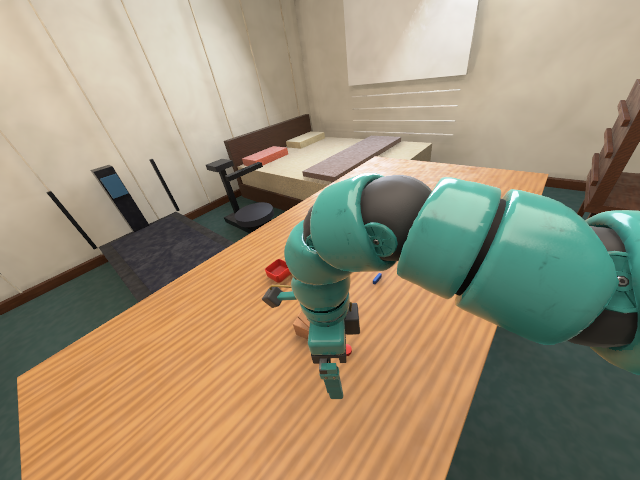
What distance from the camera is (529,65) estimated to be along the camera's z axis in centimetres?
211.5

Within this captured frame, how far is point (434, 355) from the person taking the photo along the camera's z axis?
48.3cm

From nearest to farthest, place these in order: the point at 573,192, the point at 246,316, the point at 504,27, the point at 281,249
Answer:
the point at 246,316 < the point at 281,249 < the point at 504,27 < the point at 573,192

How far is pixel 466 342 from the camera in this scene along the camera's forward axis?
0.495 meters

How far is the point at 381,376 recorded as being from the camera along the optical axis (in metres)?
0.465

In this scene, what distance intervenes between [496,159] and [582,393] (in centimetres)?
229.1

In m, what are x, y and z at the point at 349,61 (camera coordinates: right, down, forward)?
(0.353, -2.136, 2.976)

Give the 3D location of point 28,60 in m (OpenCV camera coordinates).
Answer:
(-2.075, -1.278, 1.769)

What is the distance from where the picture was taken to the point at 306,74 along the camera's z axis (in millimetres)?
3561

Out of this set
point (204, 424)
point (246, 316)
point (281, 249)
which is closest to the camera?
point (204, 424)

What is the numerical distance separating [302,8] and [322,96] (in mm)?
988

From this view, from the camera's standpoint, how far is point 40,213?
79.81 inches

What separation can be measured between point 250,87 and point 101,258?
247.7cm

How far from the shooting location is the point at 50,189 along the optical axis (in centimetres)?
203.1

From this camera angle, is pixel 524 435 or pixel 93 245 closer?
pixel 524 435

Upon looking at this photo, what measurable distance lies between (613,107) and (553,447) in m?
2.517

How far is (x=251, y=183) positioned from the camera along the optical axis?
9.461 ft

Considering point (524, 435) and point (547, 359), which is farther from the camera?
point (547, 359)

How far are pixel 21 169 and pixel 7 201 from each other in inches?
10.36

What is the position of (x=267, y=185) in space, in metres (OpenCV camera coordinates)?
(-0.567, -0.589, 2.686)

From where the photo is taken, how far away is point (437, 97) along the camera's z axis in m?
2.668

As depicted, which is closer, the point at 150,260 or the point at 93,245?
the point at 150,260

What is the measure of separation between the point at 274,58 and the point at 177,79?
1.305m
